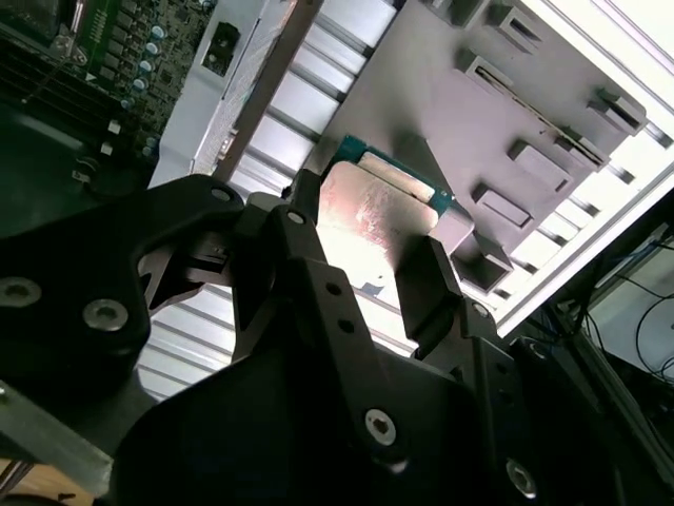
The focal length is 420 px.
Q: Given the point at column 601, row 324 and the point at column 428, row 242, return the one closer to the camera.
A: the point at column 428, row 242
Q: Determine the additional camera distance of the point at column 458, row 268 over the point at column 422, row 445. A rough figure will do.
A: roughly 325 mm
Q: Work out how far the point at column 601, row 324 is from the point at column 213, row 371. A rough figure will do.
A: roughly 1375 mm
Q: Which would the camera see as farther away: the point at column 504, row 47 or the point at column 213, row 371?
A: the point at column 213, row 371
